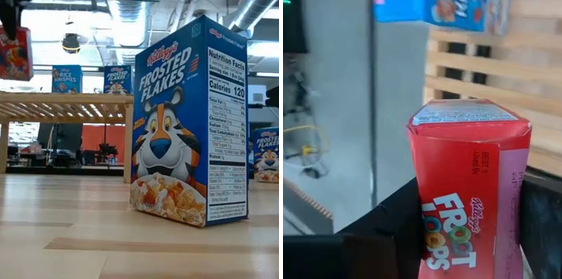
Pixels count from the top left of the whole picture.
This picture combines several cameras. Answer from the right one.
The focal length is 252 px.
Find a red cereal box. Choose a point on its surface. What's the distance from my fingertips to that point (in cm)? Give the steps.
Where the fingertips would meet: pixel (466, 185), depth ≈ 11.0 cm
Red cereal box: pixel (468, 186), depth ≈ 7.8 cm
Ahead = object depth - fingertip depth = 7.8 - 11.0 = -3.2 cm
Right of the fingertips ≈ -0.2 cm
Down from the fingertips ≈ -0.5 cm
Straight-line distance = sqrt(ahead^2 + right^2 + down^2) = sqrt((-3.2)^2 + (-0.2)^2 + (-0.5)^2) = 3.2 cm
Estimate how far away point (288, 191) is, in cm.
373.3
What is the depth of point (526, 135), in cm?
7.5
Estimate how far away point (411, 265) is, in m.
0.070
